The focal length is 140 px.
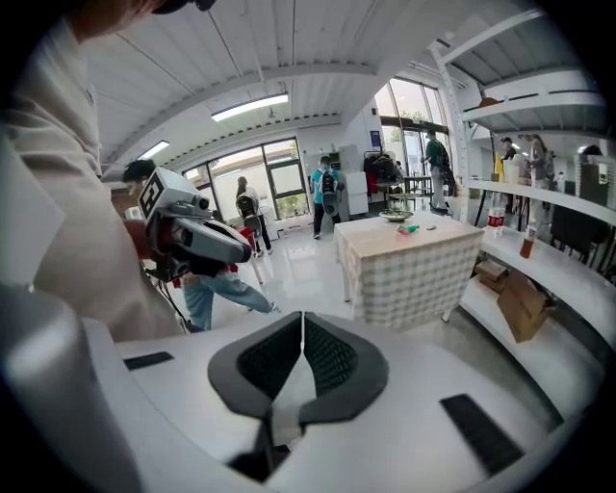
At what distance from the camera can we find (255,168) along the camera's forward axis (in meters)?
3.693

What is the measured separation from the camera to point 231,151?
3.370m

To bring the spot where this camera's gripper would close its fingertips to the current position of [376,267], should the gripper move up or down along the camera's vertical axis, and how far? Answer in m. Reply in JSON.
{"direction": "down", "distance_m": 0.052}

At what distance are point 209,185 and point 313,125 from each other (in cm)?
334.8

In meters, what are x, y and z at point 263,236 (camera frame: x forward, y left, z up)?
(2.771, 0.812, 0.125)

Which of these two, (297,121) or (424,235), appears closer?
(424,235)

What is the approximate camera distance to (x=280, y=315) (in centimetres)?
133.6

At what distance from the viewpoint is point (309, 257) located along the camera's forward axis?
2.437m

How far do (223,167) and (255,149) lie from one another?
1.044 metres

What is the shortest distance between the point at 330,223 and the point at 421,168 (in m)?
3.799

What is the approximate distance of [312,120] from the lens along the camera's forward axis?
3043mm

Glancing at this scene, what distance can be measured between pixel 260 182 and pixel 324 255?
9.366ft

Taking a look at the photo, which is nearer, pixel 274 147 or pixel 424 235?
pixel 424 235

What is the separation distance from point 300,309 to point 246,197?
1989 mm

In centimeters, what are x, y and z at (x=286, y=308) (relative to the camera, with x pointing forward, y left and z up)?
(141.3, 19.1, -67.6)

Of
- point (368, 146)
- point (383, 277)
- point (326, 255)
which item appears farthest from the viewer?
point (368, 146)

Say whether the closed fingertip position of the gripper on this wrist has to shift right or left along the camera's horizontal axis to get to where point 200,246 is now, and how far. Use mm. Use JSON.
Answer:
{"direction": "left", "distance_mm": 119}

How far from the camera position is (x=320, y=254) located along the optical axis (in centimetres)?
244.2

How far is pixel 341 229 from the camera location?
0.977 metres

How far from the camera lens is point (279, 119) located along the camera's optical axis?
289.2 centimetres

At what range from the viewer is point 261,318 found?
1323 millimetres

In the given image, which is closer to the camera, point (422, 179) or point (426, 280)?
point (426, 280)

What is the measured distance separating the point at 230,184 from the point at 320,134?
2836 mm

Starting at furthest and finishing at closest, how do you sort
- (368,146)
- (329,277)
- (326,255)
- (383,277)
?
(368,146)
(326,255)
(329,277)
(383,277)

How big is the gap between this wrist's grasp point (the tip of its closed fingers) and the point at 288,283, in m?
1.808

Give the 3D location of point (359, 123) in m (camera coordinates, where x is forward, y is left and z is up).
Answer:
(3.148, -1.471, 3.214)

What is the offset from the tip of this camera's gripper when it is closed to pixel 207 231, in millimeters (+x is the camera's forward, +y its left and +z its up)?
(51, 111, 67)
